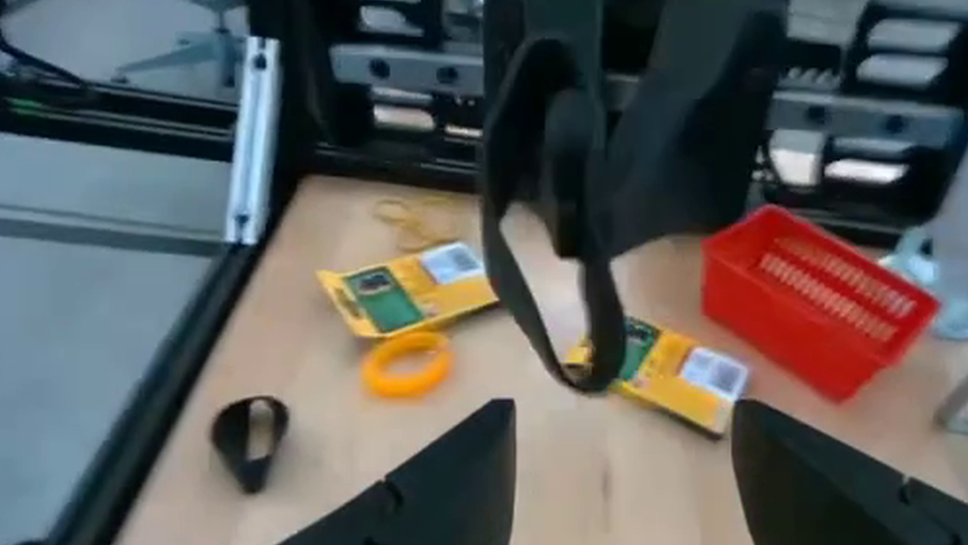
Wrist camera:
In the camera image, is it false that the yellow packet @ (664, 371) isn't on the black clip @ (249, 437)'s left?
no
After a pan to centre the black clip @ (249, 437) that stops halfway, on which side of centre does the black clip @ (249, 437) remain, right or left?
left
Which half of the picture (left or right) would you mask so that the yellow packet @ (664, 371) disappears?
right
